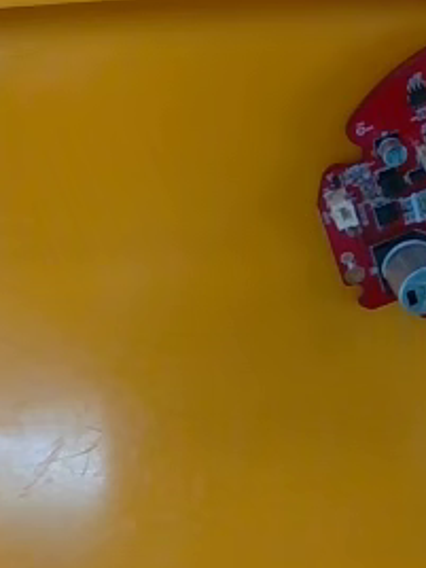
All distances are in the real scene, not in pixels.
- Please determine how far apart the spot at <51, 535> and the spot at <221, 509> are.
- Close to 0.059 m.
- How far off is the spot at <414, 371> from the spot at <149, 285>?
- About 0.091 m.
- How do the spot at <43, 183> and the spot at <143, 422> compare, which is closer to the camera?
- The spot at <43, 183>, it seems.
